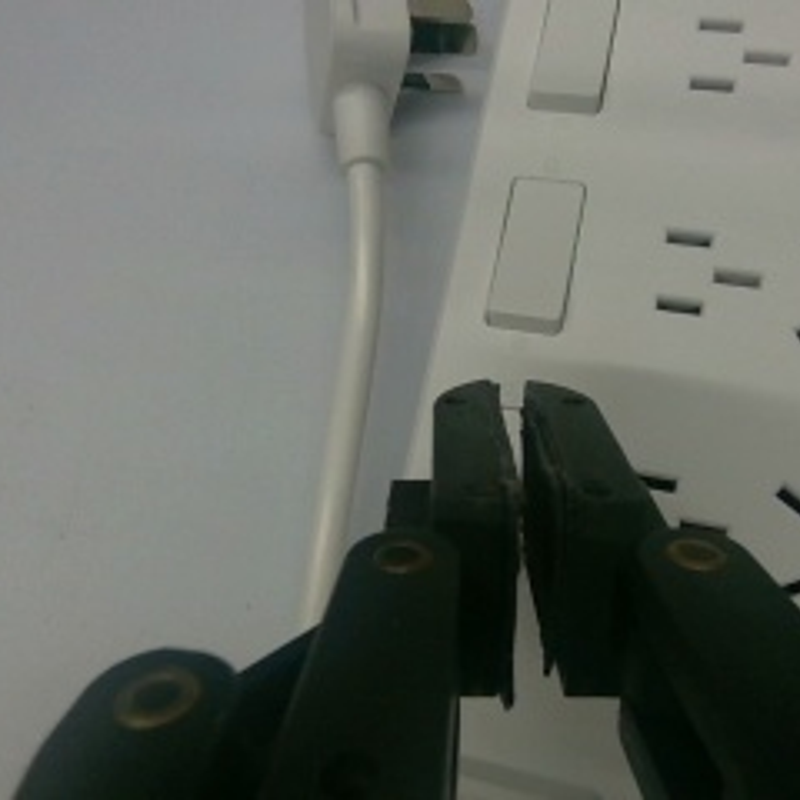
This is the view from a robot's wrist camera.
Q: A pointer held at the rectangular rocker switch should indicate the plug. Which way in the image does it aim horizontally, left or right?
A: Left.
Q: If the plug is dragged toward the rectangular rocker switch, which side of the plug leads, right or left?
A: Right.
